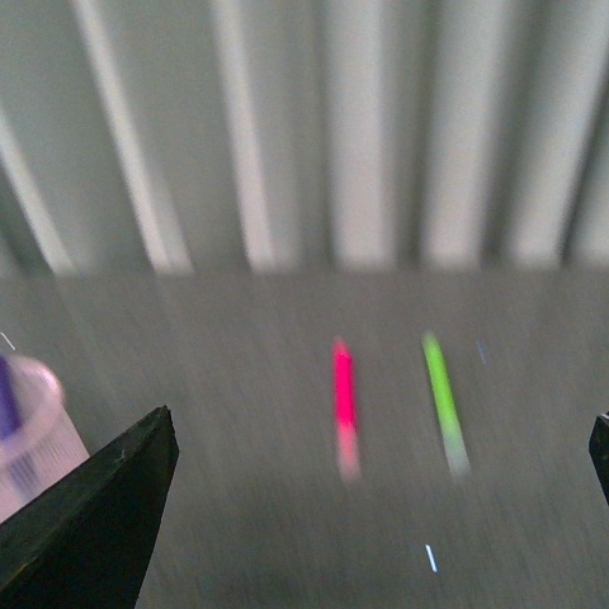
Sideways adjustment for the green marker located at [439, 379] in cm? 8.6 to the right
How far forward must the end effector still travel before its fingertips come level with the pink pen located at [343, 362] in cm? Just the number. 31.5
Would a 66 centimeters advance of the TCP along its approach vector fall short of the green marker located at [439, 379]? no
